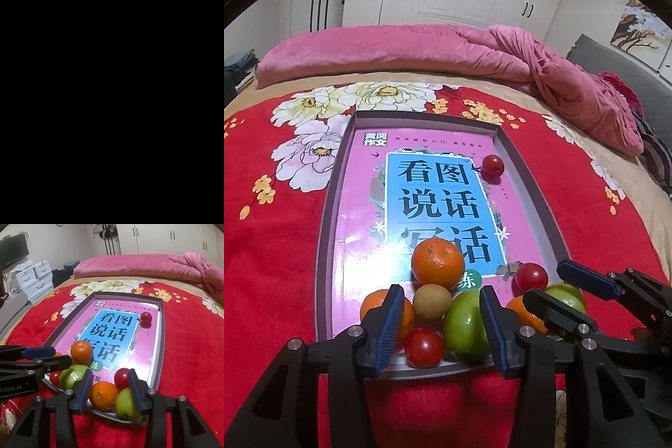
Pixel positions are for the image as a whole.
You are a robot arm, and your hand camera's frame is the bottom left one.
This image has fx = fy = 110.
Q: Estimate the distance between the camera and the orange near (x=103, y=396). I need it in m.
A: Close to 0.112 m.
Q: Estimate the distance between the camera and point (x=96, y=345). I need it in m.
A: Close to 0.216 m.
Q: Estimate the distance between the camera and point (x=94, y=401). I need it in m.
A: Close to 0.111 m.
